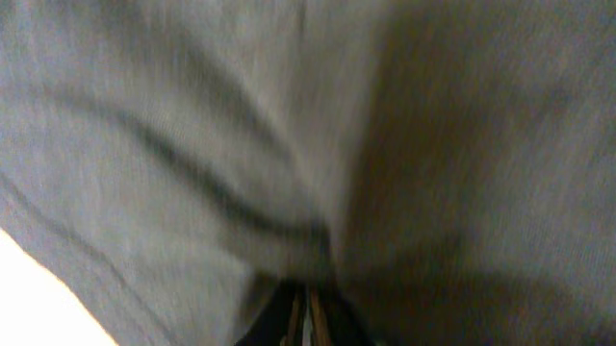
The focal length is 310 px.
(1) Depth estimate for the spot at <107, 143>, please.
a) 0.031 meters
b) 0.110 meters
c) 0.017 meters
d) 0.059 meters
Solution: b)
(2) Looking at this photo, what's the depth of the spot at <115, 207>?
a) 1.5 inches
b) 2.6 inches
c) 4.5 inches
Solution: c)
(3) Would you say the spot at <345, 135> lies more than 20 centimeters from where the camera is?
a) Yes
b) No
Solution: b)
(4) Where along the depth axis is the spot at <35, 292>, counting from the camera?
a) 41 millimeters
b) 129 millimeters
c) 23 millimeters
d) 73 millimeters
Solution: b)
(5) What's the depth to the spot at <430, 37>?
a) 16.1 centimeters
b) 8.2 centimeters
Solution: b)
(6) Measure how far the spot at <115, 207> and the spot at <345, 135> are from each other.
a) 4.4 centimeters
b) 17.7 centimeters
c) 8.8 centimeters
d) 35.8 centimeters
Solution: c)
